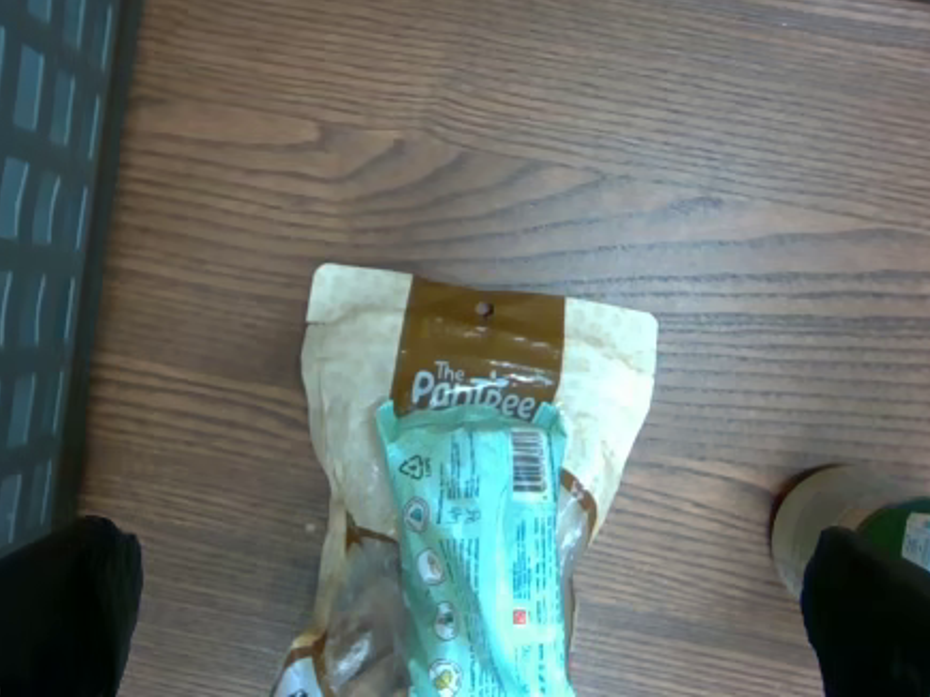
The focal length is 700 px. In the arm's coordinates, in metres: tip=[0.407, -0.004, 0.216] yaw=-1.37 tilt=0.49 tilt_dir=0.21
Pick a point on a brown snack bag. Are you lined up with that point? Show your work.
Brown snack bag: at (422, 343)
Spot straight below the gripper: (463, 416)
Offset right in the picture ~ -0.018 m
Offset up in the picture ~ 0.028 m
Picture right, in the arm's axes = (cos(yaw), sin(yaw)) = (cos(-1.37), sin(-1.37)) = (0.199, -0.980)
Picture up, in the arm's axes = (-sin(yaw), cos(yaw)) = (0.980, 0.199)
Move = offset right * picture right + offset up * picture up = -0.018 * (0.199, -0.980) + 0.028 * (0.980, 0.199) = (0.024, 0.023) m
Target = tip + move = (0.407, -0.004) + (0.024, 0.023) = (0.431, 0.019) m
Length of the move = sqrt(0.024**2 + 0.023**2) = 0.033 m
Lined up (within 0.02 m)? 0.033 >= 0.02, so no
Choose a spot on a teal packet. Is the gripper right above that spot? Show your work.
Teal packet: at (473, 460)
Spot straight below the gripper: (463, 416)
Offset right in the picture ~ 0.004 m
Offset up in the picture ~ -0.016 m
Picture right, in the arm's axes = (cos(yaw), sin(yaw)) = (cos(-1.37), sin(-1.37)) = (0.199, -0.980)
Picture up, in the arm's axes = (-sin(yaw), cos(yaw)) = (0.980, 0.199)
Move = offset right * picture right + offset up * picture up = 0.004 * (0.199, -0.980) + (-0.016) * (0.980, 0.199) = (-0.015, -0.007) m
Target = tip + move = (0.407, -0.004) + (-0.015, -0.007) = (0.392, -0.011) m
Length of the move = sqrt((-0.015)**2 + (-0.007)**2) = 0.017 m
Lined up (within 0.02 m)? 0.017 < 0.02, so yes
